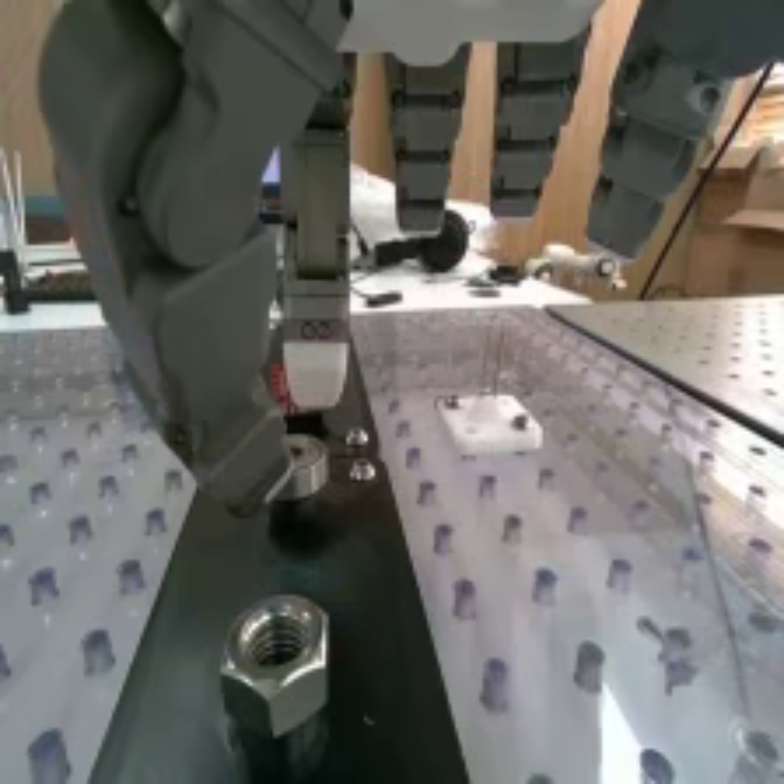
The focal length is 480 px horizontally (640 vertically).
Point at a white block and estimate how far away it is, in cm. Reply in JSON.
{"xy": [491, 425], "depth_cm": 21.2}
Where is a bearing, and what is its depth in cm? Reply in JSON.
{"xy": [306, 467], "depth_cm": 14.4}
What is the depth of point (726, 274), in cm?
262.2
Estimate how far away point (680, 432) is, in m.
0.222
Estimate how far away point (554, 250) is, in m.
2.494
